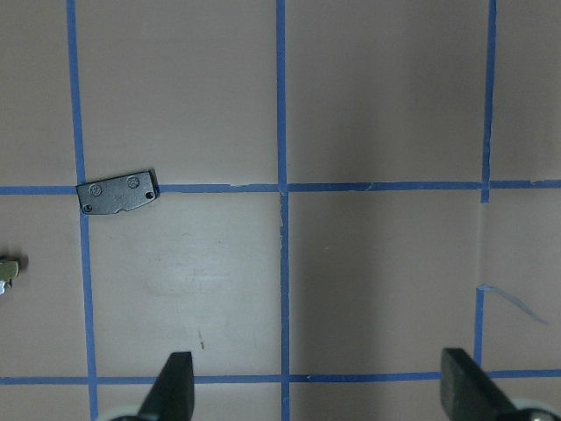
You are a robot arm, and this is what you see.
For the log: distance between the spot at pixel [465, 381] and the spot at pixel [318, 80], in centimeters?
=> 40.4 cm
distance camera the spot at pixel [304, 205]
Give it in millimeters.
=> 487 mm
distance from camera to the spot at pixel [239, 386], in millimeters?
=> 510 mm
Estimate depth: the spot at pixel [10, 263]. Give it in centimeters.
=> 47.2 cm
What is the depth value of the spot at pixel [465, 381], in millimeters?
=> 125 mm
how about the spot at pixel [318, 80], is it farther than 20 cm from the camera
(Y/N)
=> Y
